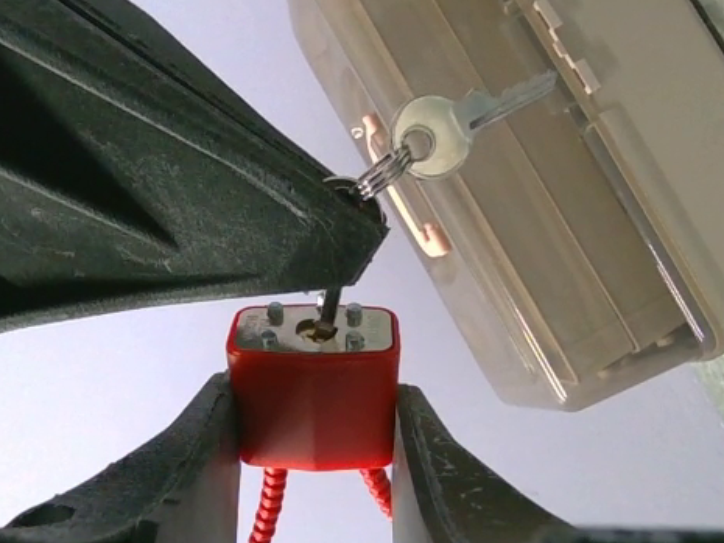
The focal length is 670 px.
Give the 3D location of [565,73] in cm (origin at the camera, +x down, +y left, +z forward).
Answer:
(-12.3, -12.7, 42.7)

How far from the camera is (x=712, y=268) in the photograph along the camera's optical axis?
411 millimetres

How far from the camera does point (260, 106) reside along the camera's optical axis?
74.5cm

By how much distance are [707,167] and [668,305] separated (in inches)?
3.53

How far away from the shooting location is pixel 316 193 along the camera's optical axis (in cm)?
11.7

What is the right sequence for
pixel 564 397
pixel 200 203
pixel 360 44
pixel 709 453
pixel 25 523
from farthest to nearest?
pixel 709 453
pixel 360 44
pixel 564 397
pixel 200 203
pixel 25 523

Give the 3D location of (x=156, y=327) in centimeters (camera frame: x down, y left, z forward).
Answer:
(5.9, 21.7, 70.4)

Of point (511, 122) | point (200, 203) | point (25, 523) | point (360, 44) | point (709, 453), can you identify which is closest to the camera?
point (25, 523)

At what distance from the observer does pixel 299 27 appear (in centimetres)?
58.4

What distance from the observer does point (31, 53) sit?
102mm

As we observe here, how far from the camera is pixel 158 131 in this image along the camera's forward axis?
0.114 meters

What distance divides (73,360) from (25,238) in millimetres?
628

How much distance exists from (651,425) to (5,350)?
685mm

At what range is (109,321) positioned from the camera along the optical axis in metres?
0.704

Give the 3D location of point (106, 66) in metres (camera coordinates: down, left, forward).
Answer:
(-0.032, 0.040, 0.107)

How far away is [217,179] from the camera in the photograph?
117 millimetres

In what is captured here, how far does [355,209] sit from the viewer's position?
119 millimetres

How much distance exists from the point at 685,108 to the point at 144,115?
0.411 metres

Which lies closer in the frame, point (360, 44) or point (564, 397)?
point (564, 397)

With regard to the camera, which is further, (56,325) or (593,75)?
(56,325)

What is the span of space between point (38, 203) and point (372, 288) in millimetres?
599

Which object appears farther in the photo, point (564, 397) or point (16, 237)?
point (564, 397)

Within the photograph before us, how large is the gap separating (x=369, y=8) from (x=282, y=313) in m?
0.375
